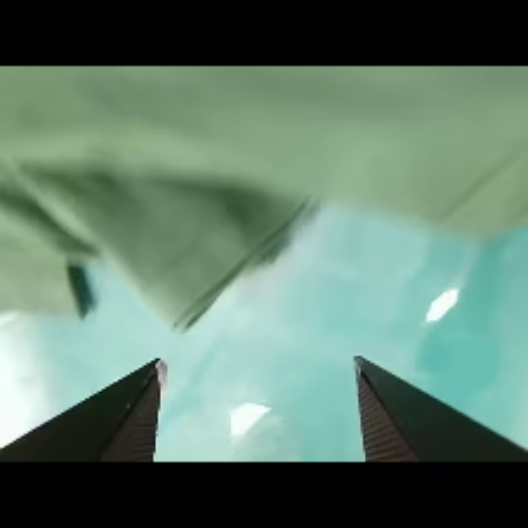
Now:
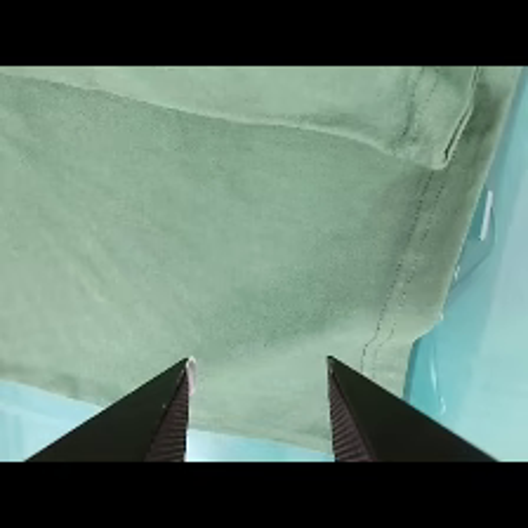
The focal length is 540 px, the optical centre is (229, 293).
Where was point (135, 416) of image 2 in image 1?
on the gripper
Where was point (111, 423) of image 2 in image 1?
on the gripper
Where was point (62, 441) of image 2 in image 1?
on the gripper
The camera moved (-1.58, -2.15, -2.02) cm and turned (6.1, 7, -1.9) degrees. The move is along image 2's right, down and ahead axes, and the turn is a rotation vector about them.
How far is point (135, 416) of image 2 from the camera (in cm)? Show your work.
In image 1: it moves with the camera, so can't triangulate
Estimated depth ≈ 12.4 cm
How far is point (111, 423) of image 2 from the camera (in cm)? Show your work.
In image 1: it moves with the camera, so can't triangulate
Estimated depth ≈ 12.0 cm
